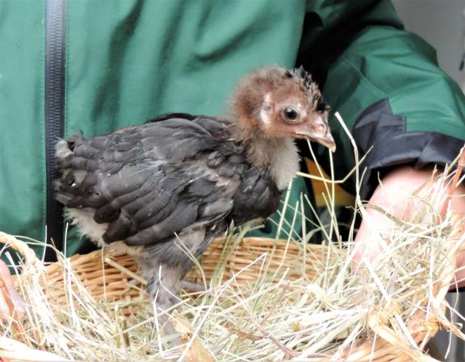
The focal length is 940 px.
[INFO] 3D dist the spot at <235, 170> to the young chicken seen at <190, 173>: 3.6 cm
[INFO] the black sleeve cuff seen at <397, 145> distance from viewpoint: 78.3 cm
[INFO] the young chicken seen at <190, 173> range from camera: 74.5 cm
